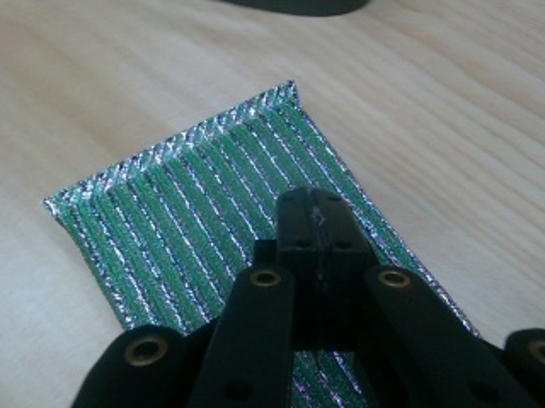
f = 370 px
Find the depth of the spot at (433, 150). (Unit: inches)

It's 5.7 in away.

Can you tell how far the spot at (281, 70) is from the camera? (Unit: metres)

Somewhere near 0.154 m.

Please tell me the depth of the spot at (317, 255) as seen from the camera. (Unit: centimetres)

Maybe 8.0 cm.

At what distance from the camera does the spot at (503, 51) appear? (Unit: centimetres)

Approximately 16.4 cm.

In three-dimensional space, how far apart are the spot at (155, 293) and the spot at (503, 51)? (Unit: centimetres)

Estimated: 17.6 cm.

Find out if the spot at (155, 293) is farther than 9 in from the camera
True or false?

false

